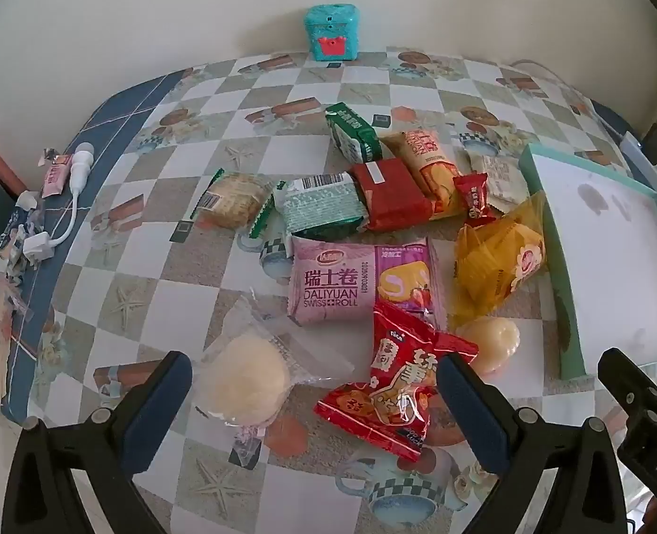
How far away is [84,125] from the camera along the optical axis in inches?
17.14

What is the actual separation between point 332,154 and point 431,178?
0.11 m

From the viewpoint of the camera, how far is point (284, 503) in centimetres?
14.4

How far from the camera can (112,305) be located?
0.728 feet

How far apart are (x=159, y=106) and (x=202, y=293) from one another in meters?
0.39

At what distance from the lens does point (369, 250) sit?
183mm

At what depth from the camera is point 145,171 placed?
30.1 centimetres

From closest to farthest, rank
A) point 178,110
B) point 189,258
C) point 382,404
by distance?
point 382,404, point 189,258, point 178,110

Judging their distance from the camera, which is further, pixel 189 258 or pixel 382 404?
pixel 189 258

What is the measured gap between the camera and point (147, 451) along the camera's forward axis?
0.195 feet

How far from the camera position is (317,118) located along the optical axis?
30.4 cm

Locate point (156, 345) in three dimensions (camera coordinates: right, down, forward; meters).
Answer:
(-0.141, 0.065, 0.202)

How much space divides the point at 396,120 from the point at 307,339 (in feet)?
0.83

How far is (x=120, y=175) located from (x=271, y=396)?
35.8cm

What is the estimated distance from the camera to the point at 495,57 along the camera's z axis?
1.166ft

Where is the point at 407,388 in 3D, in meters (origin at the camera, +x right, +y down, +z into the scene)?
(0.042, 0.063, 0.137)

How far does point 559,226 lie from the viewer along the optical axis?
215 millimetres

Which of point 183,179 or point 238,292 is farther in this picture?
point 183,179

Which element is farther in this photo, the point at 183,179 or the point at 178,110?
the point at 178,110

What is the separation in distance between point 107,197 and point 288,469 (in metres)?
0.38

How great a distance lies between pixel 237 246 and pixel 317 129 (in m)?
0.16

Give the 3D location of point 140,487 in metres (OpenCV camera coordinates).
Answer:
(-0.149, 0.180, 0.145)

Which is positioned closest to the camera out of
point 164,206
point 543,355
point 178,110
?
point 543,355
